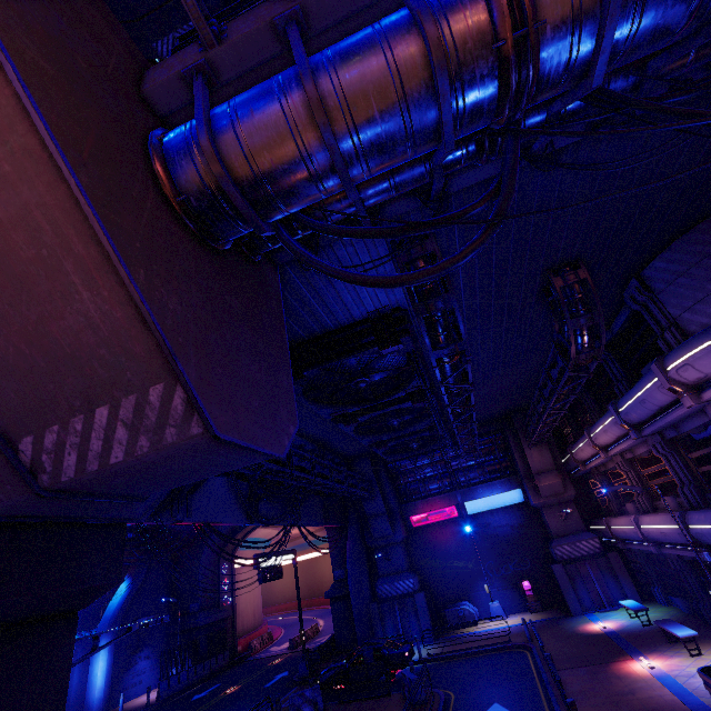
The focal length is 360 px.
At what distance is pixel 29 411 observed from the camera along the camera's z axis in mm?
4566

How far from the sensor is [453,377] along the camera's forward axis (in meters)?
11.6

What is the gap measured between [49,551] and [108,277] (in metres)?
5.52

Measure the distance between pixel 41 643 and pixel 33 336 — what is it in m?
5.70

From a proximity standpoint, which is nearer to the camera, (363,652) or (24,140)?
(24,140)

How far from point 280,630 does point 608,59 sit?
5722 cm

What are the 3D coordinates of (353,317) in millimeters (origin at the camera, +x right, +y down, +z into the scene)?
(-56, -1296, 12023)

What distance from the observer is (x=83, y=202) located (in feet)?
11.9

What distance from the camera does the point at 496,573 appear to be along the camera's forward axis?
27094 mm

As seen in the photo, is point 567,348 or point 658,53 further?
point 567,348

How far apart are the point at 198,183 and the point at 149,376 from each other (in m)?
2.79

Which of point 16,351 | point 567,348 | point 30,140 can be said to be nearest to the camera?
point 30,140

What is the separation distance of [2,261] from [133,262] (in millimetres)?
1449

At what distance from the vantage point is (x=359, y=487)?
24391 mm

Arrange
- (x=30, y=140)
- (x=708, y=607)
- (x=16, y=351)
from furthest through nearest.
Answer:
(x=708, y=607) → (x=16, y=351) → (x=30, y=140)

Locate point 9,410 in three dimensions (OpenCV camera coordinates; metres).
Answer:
(-4.46, 0.71, 4.59)

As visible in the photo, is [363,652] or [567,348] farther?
[363,652]

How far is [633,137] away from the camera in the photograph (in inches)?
322

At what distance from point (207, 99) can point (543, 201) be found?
824 cm

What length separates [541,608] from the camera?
24.6 m

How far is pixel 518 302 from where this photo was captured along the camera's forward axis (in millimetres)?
13375

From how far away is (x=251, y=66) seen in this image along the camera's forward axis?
17.4ft

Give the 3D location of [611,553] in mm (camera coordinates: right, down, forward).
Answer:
(16218, 12559, 22516)
